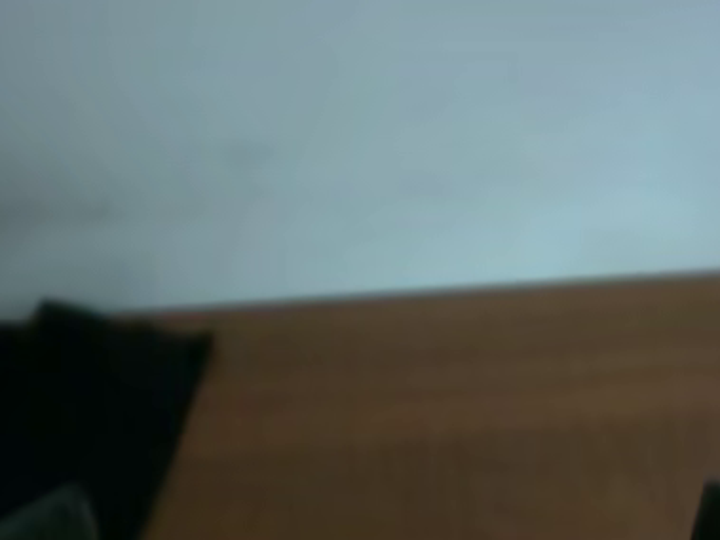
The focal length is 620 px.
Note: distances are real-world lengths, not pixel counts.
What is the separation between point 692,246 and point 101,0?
1.705 ft

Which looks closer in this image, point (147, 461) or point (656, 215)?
point (147, 461)

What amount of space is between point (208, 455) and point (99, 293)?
0.616ft

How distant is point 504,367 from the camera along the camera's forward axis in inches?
20.47

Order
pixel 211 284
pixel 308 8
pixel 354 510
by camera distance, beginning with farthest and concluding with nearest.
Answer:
pixel 211 284 → pixel 354 510 → pixel 308 8

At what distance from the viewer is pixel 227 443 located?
482 mm

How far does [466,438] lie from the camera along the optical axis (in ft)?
1.567

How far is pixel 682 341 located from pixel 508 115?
0.267 m

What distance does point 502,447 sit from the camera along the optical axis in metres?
0.471

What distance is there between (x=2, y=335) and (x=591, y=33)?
1.721 ft

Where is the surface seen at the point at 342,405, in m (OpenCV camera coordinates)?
(-0.013, 0.111, 0.500)

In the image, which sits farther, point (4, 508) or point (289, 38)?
point (4, 508)

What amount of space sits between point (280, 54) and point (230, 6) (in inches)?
1.60

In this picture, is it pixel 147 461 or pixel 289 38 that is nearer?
pixel 289 38

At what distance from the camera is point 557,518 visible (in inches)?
17.04

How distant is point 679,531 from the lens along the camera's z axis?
0.423 meters

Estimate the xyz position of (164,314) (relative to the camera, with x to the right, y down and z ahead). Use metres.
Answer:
(-0.177, 0.041, 0.573)

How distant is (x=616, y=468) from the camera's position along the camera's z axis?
1.496 ft

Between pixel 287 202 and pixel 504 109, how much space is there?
180 millimetres

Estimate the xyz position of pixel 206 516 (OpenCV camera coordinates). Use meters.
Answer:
(-0.111, 0.178, 0.445)

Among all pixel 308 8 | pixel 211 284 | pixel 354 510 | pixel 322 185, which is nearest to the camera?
pixel 308 8

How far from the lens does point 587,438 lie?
0.474 meters

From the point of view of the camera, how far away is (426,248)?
544mm
